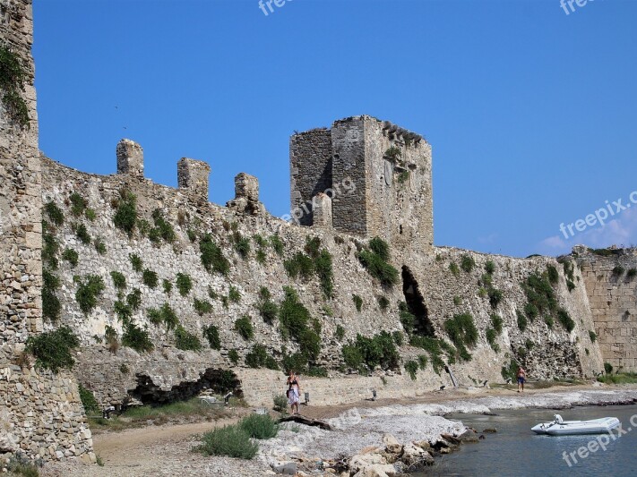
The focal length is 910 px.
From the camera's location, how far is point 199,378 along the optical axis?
2515 cm

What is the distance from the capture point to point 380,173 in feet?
131

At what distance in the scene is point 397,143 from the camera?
41615 mm

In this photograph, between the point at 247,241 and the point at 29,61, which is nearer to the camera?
the point at 29,61

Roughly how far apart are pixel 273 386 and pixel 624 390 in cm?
2325

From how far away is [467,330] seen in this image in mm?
41950

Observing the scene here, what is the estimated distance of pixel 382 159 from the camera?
40250mm

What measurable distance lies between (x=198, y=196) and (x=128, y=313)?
6.11 metres

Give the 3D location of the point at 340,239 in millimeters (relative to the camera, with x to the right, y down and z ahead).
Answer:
(867, 36, 36711)

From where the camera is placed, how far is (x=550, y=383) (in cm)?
4418

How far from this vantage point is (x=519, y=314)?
4653 centimetres

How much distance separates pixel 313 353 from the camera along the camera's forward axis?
31239 mm

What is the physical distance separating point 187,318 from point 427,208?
762 inches

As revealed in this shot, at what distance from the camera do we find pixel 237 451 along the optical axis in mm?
18443

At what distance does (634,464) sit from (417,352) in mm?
14548

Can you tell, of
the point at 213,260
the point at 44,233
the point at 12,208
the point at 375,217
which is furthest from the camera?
the point at 375,217

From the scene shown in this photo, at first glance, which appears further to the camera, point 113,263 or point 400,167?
point 400,167

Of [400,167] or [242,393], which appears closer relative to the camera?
[242,393]

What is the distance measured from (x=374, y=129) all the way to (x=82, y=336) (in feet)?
66.2

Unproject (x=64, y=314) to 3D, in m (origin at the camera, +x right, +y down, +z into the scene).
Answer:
(-6.23, 1.86, 22.39)

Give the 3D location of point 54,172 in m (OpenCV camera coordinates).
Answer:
(-6.95, -1.74, 24.07)

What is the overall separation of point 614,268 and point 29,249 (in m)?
42.2

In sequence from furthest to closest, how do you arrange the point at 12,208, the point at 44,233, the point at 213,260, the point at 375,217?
the point at 375,217
the point at 213,260
the point at 44,233
the point at 12,208
